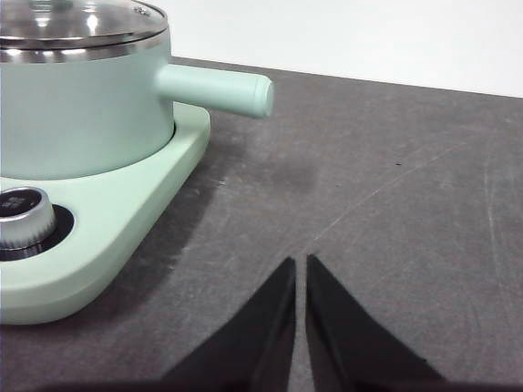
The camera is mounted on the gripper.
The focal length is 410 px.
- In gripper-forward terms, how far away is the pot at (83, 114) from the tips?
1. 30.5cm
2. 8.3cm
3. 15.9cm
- 3
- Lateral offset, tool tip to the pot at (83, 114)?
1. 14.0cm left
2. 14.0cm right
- 1
